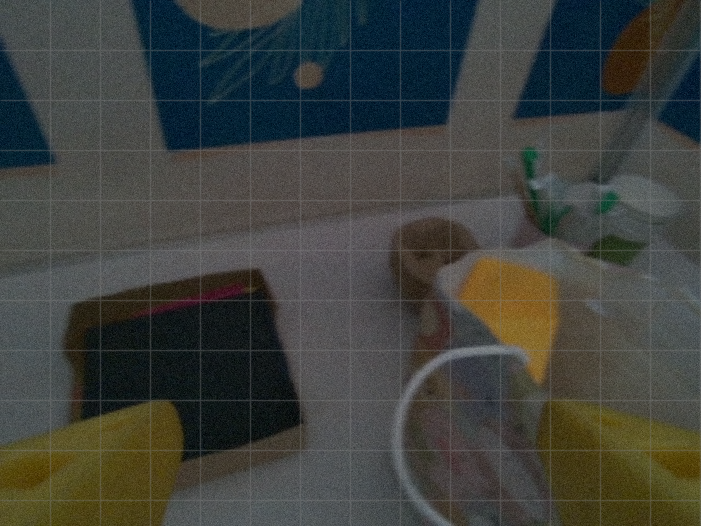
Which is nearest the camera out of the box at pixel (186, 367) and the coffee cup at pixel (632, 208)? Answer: box
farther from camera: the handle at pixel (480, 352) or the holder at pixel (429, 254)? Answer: holder
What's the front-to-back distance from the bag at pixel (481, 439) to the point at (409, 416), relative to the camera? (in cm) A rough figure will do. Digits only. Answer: 9
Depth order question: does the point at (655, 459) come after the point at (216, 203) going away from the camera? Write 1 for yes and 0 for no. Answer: 0
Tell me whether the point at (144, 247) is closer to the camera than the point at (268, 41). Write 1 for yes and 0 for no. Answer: 0
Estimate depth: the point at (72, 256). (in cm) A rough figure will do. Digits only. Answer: 60
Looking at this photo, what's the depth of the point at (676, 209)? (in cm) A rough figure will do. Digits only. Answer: 54
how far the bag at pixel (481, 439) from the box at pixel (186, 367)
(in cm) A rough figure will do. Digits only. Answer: 33
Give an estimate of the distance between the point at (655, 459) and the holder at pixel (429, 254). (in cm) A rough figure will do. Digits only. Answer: 51
